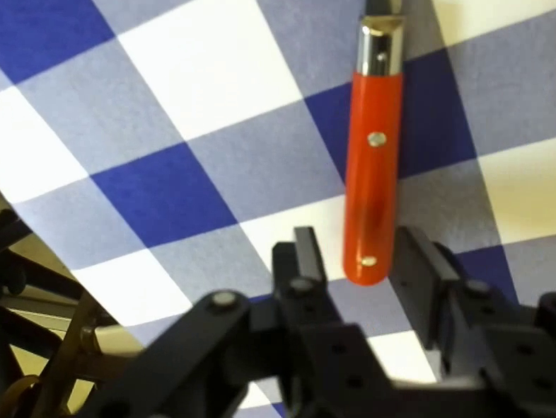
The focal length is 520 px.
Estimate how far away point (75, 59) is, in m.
0.170
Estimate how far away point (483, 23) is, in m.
0.146
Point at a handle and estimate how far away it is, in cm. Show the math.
Pixel: (371, 178)
Edge pixels: (346, 177), (396, 180)
Span in the image = √((396 - 346)² + (180 - 177)²) = 50 px
Real span ≈ 1.6 cm
Distance from the camera = focal length · real span / span in the image = 520 · 1.6 / 50 = 16.6 cm
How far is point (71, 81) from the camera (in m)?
0.175
